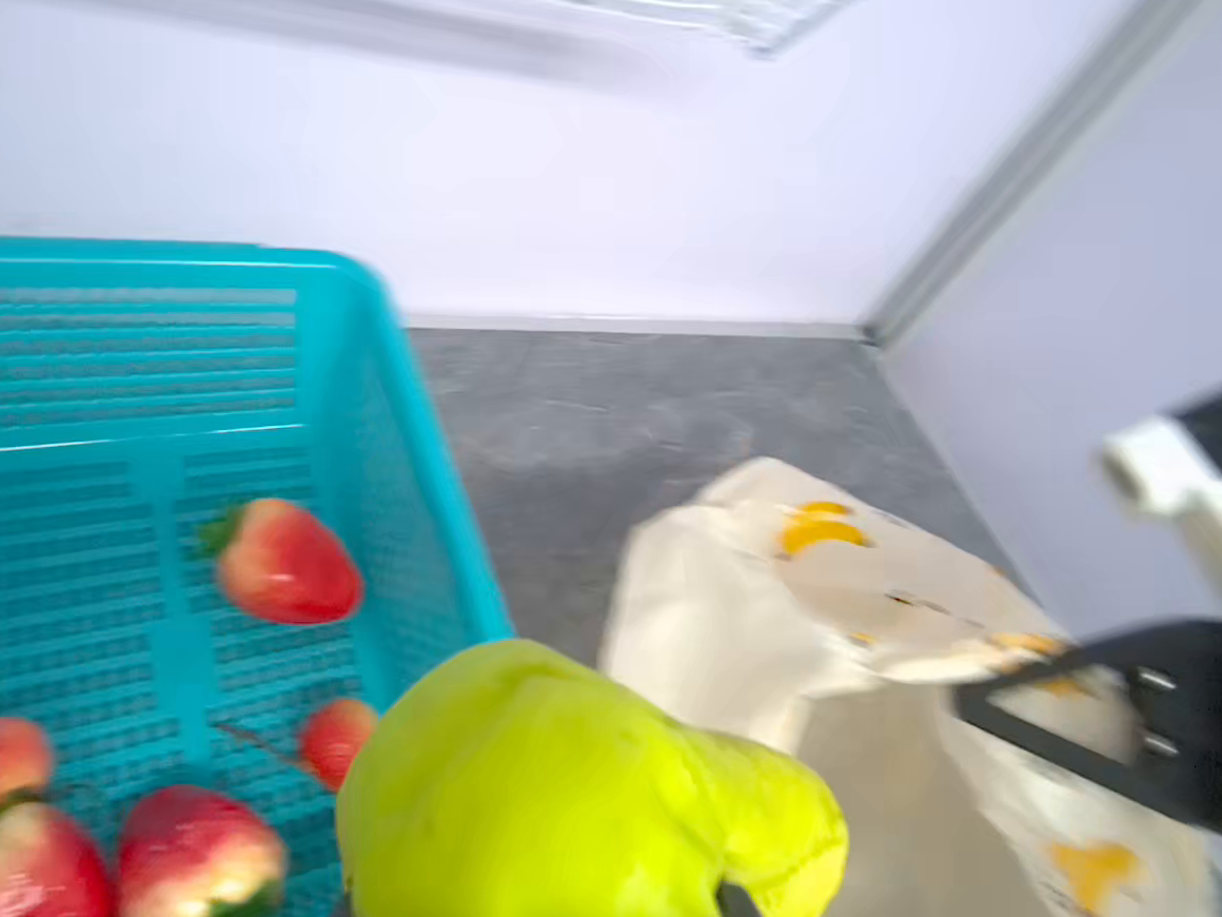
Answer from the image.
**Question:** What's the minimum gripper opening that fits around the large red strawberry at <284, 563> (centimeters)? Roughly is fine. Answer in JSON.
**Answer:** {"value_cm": 6}

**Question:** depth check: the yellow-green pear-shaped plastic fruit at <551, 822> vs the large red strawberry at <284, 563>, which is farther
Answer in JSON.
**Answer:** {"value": "large red strawberry"}

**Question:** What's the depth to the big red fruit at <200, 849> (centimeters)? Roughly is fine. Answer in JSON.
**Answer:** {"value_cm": 29}

